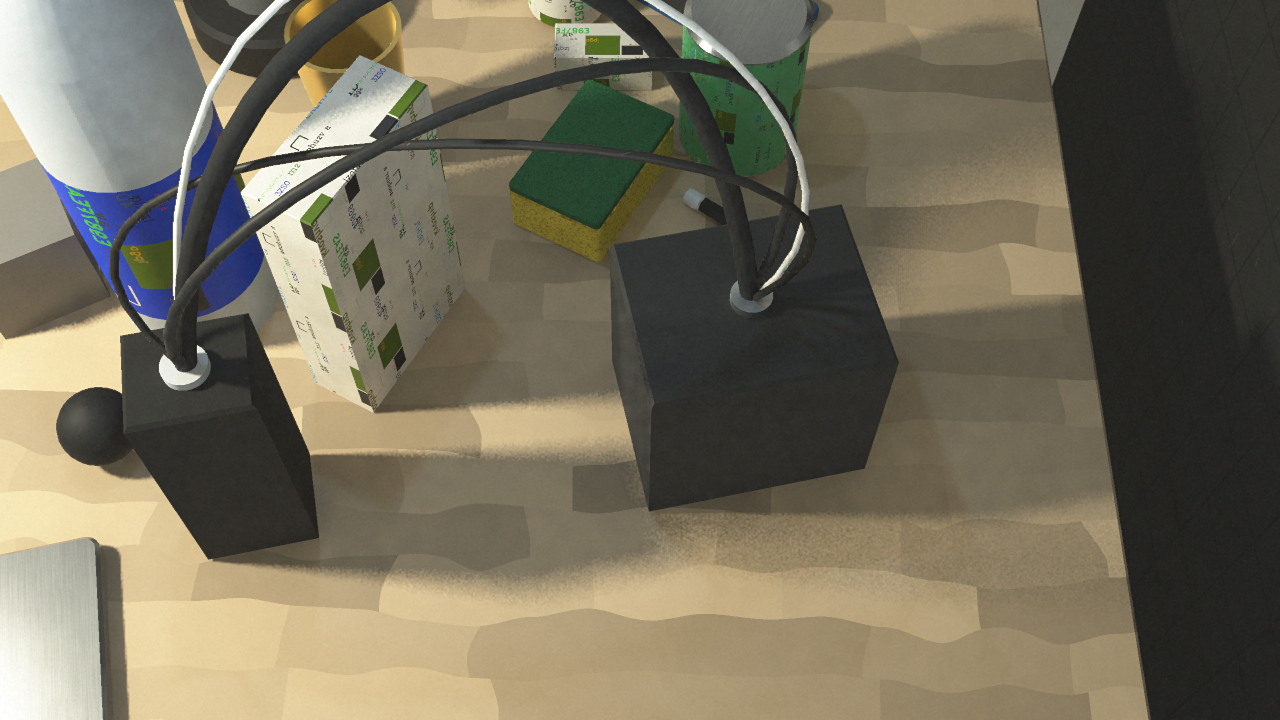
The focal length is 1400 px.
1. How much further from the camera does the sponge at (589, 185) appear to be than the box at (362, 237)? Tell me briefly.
0.137 metres behind.
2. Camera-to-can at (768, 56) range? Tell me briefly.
Estimated at 0.784 metres.
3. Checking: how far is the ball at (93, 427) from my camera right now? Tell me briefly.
Its depth is about 0.740 metres.
